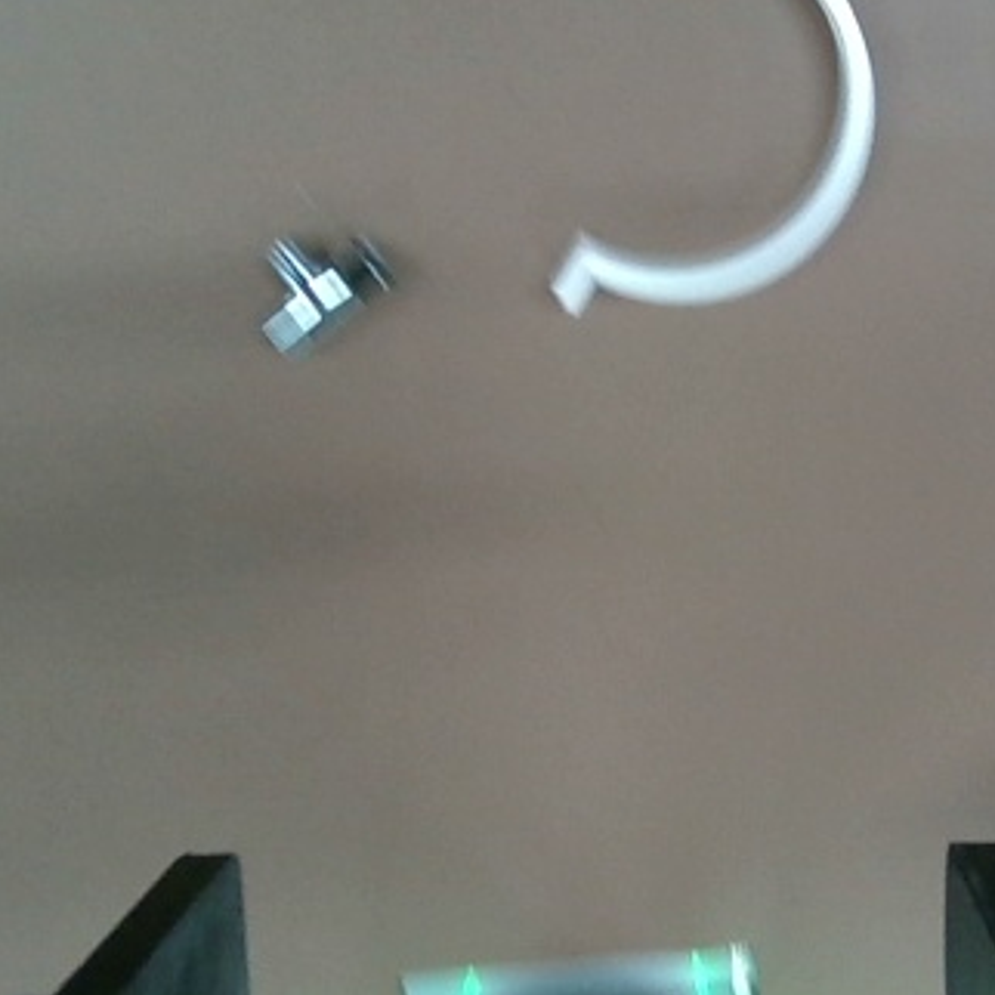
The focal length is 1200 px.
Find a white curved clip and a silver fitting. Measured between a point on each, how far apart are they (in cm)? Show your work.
White curved clip: at (724, 273), depth ≈ 52.0 cm
Silver fitting: at (329, 285), depth ≈ 50.8 cm
Offset across the image ≈ 16.8 cm
Depth offset = 52.0 - 50.8 = 1.2 cm
Straight-line distance = √(offset across the image² + depth offset²) = √(16.8² + 1.2²) = 16.8 cm
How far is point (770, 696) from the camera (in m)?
0.605
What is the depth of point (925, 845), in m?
0.641
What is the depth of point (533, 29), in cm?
49.5
